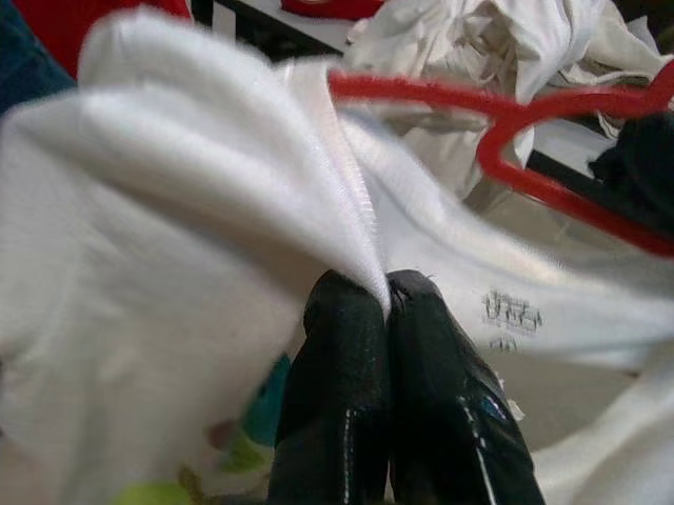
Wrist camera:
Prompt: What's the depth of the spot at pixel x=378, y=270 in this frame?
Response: 7.8 cm

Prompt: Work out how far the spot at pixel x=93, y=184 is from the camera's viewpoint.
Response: 9.5 cm

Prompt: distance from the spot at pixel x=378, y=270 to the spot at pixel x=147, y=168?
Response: 5.0 cm

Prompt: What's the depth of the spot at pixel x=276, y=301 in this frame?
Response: 9.6 cm

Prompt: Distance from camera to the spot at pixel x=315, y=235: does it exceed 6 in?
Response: no

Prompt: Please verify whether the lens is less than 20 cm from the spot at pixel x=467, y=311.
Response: yes

